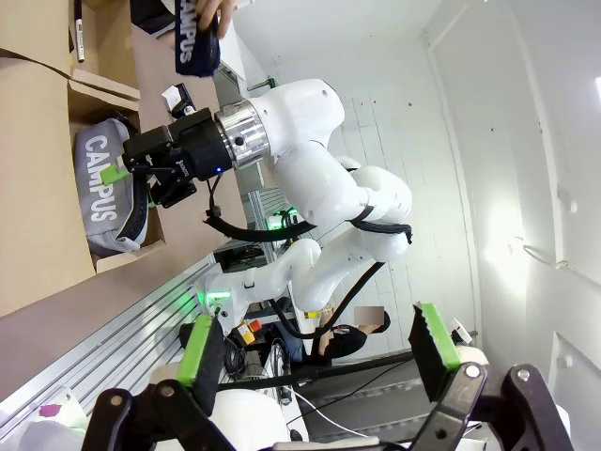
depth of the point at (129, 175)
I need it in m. 0.402
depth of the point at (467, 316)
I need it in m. 3.526
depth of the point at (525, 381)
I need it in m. 0.078
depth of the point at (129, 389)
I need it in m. 0.602
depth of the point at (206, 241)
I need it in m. 0.867
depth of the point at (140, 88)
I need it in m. 0.650
